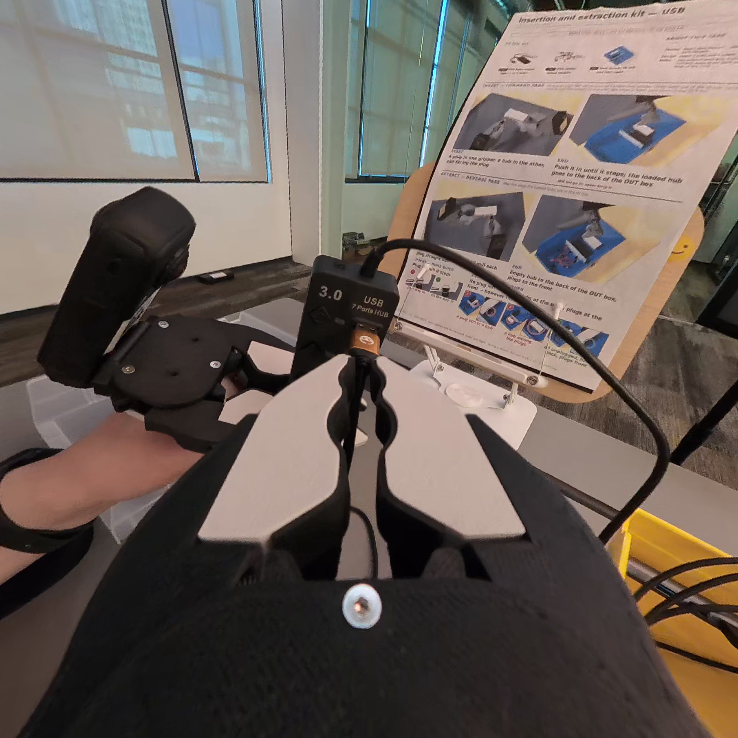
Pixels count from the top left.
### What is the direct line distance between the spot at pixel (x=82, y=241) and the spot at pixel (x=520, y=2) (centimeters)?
556.6 centimeters

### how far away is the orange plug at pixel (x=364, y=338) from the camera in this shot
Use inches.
6.4 inches

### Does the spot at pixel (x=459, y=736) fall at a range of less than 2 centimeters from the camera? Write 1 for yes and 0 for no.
0

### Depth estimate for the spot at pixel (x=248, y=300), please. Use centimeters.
265.3 centimeters

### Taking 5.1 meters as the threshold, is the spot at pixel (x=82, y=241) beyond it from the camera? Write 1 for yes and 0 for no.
0

